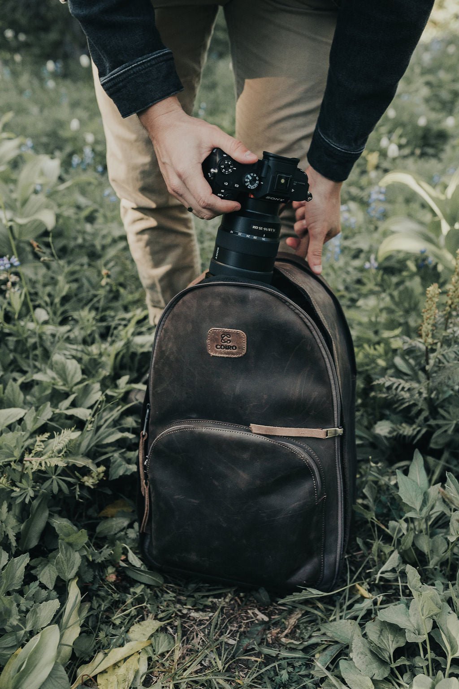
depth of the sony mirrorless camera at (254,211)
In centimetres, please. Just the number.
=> 113
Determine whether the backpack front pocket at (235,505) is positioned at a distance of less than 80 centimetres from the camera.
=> no
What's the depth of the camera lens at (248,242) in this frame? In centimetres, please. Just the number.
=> 113
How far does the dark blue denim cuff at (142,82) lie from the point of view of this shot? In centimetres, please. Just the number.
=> 114
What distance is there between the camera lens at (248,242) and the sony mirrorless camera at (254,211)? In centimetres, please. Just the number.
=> 4
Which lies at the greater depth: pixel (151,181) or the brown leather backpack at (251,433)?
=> pixel (151,181)
